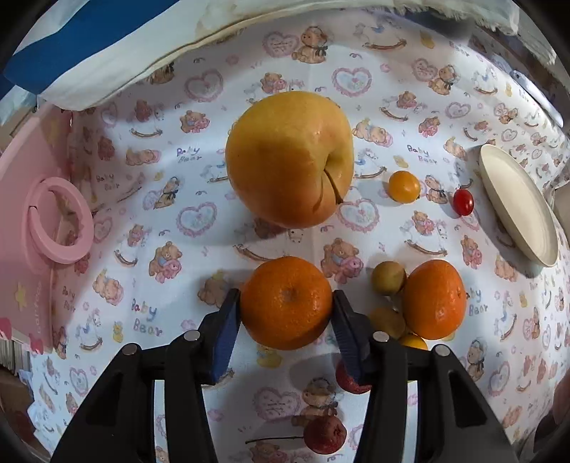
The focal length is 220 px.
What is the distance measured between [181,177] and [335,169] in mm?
149

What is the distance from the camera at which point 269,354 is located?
4.78 inches

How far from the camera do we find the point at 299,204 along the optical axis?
4.39 inches

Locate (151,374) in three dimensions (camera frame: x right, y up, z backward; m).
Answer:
(-0.050, -0.052, -0.060)

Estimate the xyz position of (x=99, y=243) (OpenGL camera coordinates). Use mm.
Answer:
(-198, -6, -173)

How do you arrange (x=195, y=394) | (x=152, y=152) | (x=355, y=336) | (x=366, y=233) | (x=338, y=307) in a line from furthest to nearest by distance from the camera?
(x=152, y=152), (x=366, y=233), (x=338, y=307), (x=355, y=336), (x=195, y=394)

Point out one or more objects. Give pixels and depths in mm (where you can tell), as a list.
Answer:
- small orange tomato [403, 186]: 156 mm
- cream plate [517, 210]
- big yellow apple [289, 160]: 99 mm
- orange mandarin [287, 303]: 97 mm
- pink ring toy [59, 221]
- red cherry tomato [463, 202]: 154 mm

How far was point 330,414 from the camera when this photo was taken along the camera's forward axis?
0.330 feet

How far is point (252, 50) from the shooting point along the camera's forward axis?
0.414ft

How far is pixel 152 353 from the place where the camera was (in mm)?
66

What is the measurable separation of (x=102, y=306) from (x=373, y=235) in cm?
24.4

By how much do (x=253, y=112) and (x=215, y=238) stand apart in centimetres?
9.6

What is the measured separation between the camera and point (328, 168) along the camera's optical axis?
11.9cm

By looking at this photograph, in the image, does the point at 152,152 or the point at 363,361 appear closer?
the point at 363,361

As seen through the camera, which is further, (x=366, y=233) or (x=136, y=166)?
(x=136, y=166)

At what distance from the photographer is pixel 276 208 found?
0.375 feet

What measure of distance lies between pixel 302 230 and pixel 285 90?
130mm

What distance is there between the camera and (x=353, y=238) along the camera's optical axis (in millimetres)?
157
